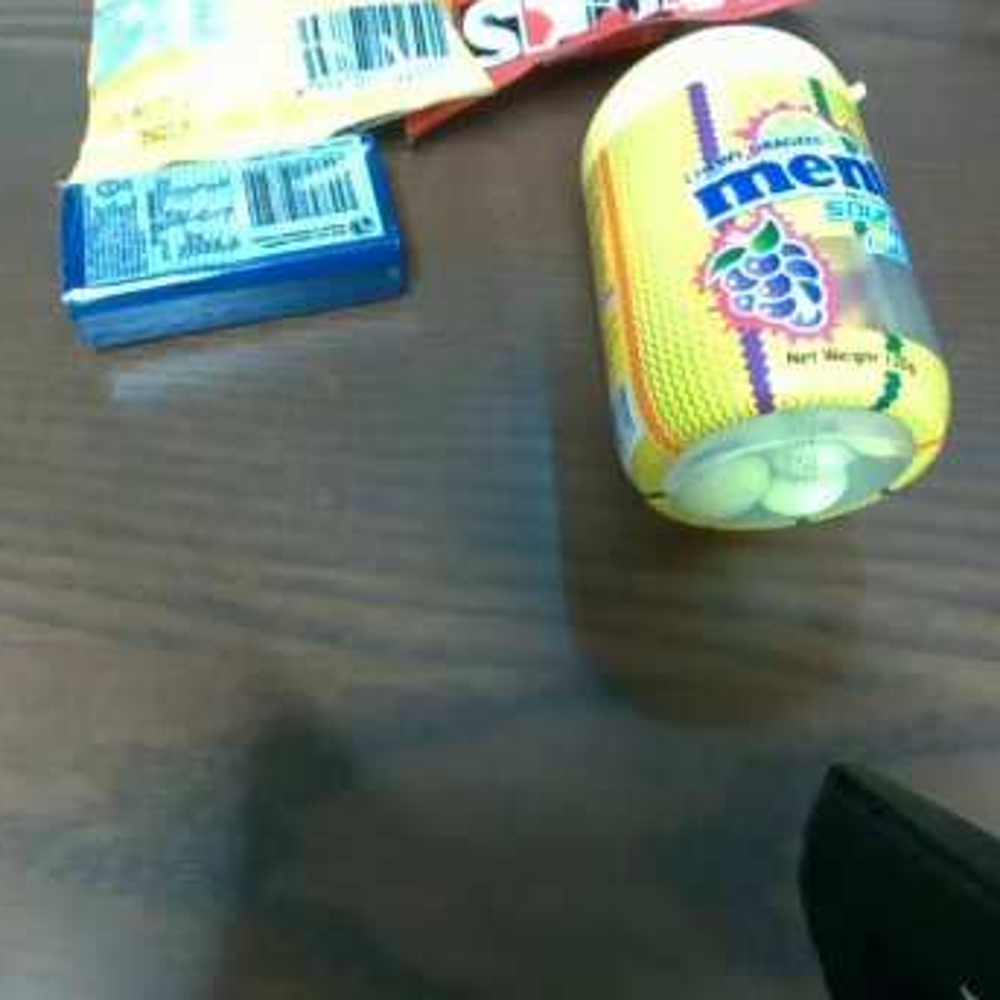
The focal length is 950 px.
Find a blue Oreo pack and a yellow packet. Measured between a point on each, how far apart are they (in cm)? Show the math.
Blue Oreo pack: pixel (231, 240), depth: about 21.4 cm
Yellow packet: pixel (266, 48), depth: about 23.4 cm
Difference in the image plane: about 5.3 cm
Depth difference = 23.4 - 21.4 = 2.0 cm
Total distance = sqrt(difference in the image plane^2 + depth difference^2) = sqrt(5.3^2 + 2.0^2) = 5.7 cm
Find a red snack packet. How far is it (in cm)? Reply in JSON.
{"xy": [549, 4], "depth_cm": 24.2}
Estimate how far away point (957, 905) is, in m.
0.070
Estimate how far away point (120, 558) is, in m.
0.203
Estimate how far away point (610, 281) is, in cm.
18.3
